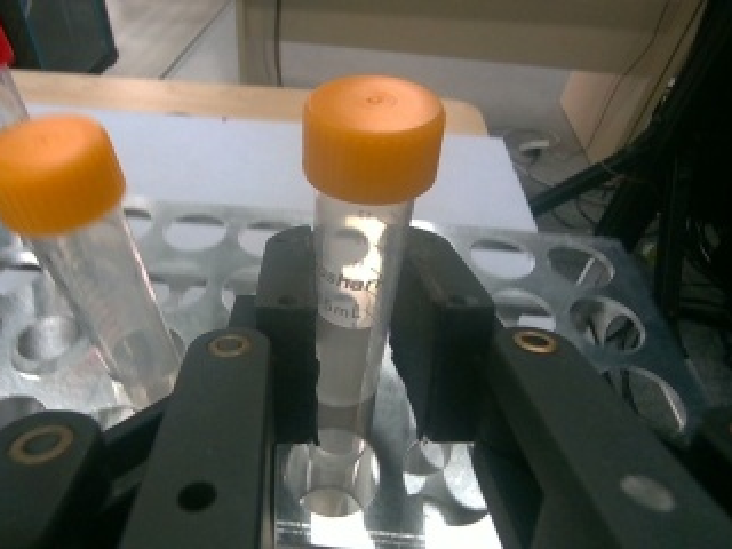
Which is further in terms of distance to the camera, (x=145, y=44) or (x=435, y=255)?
(x=145, y=44)

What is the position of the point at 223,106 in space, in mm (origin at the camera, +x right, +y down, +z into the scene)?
(-118, -138, 397)

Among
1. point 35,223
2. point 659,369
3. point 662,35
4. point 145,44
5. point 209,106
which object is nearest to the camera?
point 35,223

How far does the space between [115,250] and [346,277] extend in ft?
0.14

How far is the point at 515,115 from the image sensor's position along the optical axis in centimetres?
196.3

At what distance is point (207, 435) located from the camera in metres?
0.06

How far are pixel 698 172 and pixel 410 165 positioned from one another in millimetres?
1352

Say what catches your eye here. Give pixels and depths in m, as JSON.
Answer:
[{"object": "orange-capped tube", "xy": [371, 142], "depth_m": 0.063}]

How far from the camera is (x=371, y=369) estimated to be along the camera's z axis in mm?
98

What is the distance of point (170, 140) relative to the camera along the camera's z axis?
0.32m

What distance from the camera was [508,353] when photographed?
74 millimetres

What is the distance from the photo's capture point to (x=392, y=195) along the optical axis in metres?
0.07

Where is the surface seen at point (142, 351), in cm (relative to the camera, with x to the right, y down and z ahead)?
(-4.8, 1.6, 10.2)

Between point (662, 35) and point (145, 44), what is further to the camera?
point (145, 44)

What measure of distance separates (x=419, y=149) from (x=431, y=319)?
0.03 metres

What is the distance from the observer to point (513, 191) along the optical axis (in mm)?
311

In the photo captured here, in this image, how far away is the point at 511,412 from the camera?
7.0 cm

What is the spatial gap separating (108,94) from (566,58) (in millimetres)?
1318
